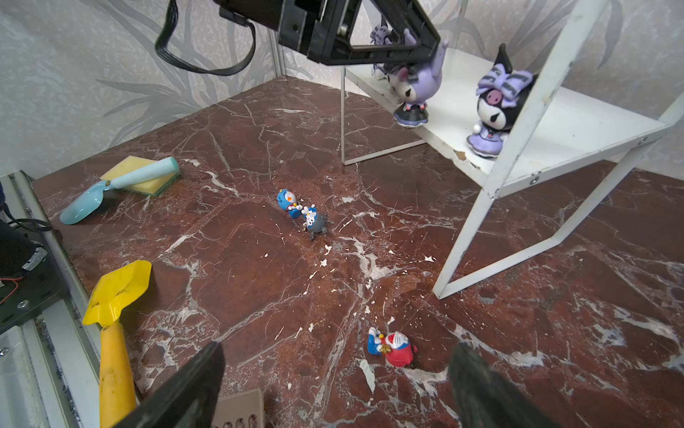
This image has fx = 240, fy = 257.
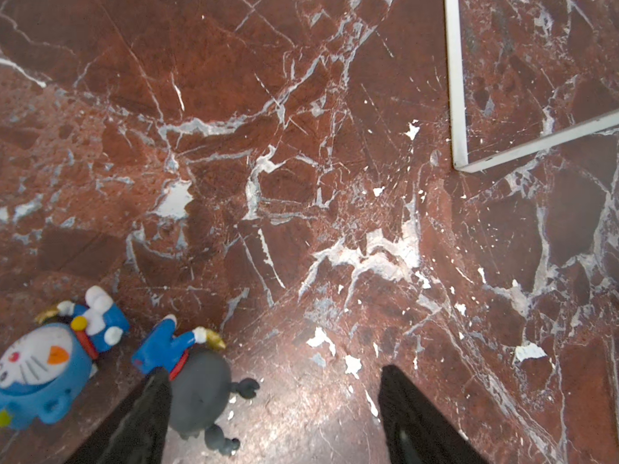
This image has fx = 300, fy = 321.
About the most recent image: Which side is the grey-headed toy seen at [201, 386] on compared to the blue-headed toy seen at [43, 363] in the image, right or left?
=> right
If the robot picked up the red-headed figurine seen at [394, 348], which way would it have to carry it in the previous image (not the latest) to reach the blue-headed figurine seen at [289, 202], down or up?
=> up
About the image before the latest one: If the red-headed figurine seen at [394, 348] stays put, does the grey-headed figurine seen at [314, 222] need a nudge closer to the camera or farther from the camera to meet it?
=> closer
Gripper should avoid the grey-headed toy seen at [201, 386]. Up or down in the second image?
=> up
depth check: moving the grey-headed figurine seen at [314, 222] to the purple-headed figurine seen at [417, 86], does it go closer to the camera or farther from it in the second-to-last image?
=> closer
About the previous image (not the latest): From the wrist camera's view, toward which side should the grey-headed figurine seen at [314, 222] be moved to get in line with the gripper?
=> right
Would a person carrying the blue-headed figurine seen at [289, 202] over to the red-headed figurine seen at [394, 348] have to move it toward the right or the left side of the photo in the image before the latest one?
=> right
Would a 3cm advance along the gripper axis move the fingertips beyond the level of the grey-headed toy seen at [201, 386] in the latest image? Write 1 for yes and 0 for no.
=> 1
